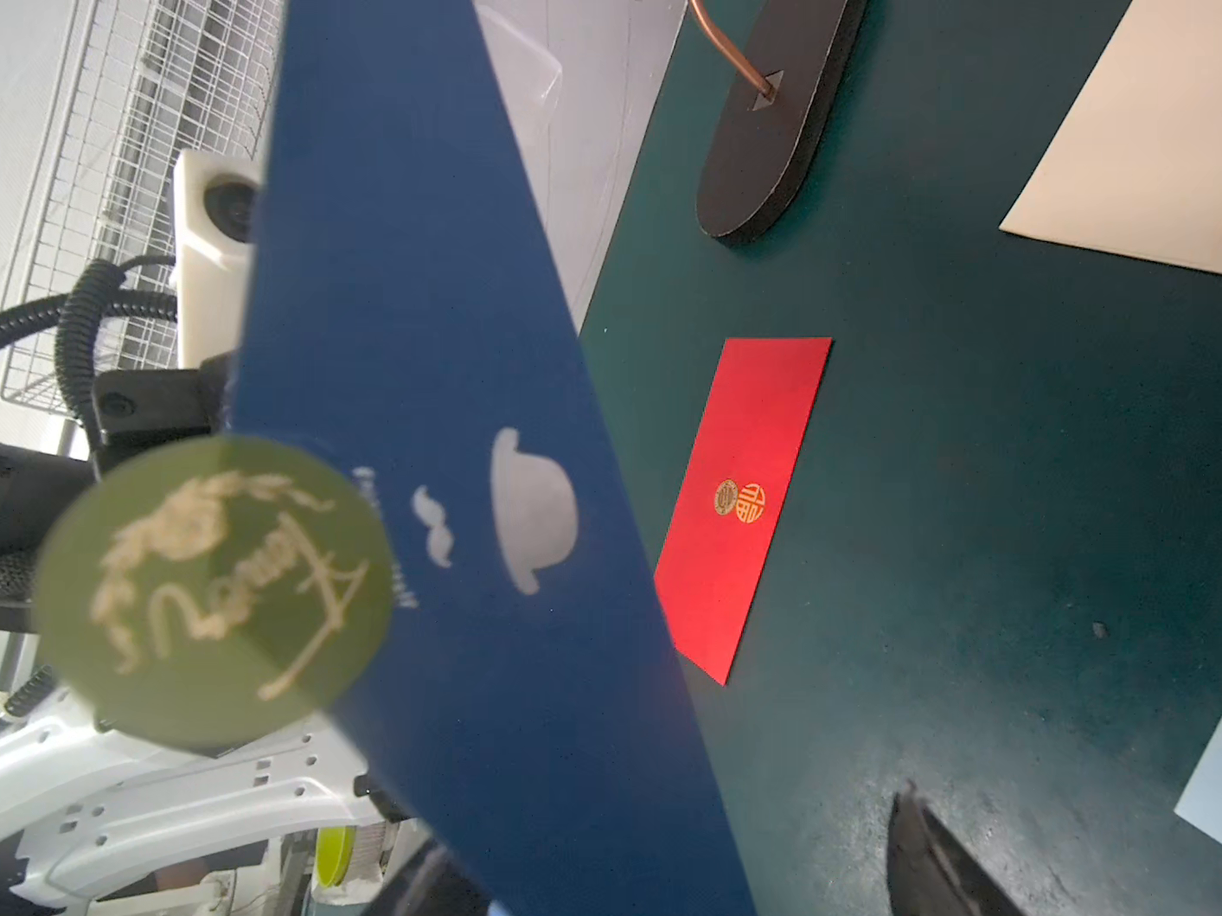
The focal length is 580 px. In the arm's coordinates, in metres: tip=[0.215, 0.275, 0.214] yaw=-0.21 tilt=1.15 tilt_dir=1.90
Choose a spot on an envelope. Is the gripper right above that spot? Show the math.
Envelope: at (1147, 182)
Where the gripper would land: (1092, 823)
Offset right in the picture ≈ 0.084 m
Offset up in the picture ≈ 0.232 m
Picture right, in the arm's axes = (cos(yaw), sin(yaw)) = (cos(-0.21), sin(-0.21)) = (0.978, -0.208)
Picture up, in the arm's axes = (-sin(yaw), cos(yaw)) = (0.208, 0.978)
Move = offset right * picture right + offset up * picture up = 0.084 * (0.978, -0.208) + 0.232 * (0.208, 0.978) = (0.130, 0.209) m
Goal = tip + move = (0.215, 0.275) + (0.130, 0.209) = (0.345, 0.484) m
Length of the move = sqrt(0.130^2 + 0.209^2) = 0.246 m
Lined up (within 0.02 m)? 0.246 >= 0.02, so no
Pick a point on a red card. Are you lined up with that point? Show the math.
Red card: at (760, 401)
Where the gripper would land: (1092, 823)
Offset right in the picture ≈ -0.135 m
Offset up in the picture ≈ 0.240 m
Picture right, in the arm's axes = (cos(yaw), sin(yaw)) = (cos(-0.21), sin(-0.21)) = (0.978, -0.208)
Picture up, in the arm's axes = (-sin(yaw), cos(yaw)) = (0.208, 0.978)
Move = offset right * picture right + offset up * picture up = -0.135 * (0.978, -0.208) + 0.240 * (0.208, 0.978) = (-0.082, 0.263) m
Goal = tip + move = (0.215, 0.275) + (-0.082, 0.263) = (0.133, 0.538) m
Length of the move = sqrt((-0.082)^2 + 0.263^2) = 0.275 m
Lined up (within 0.02 m)? 0.275 >= 0.02, so no
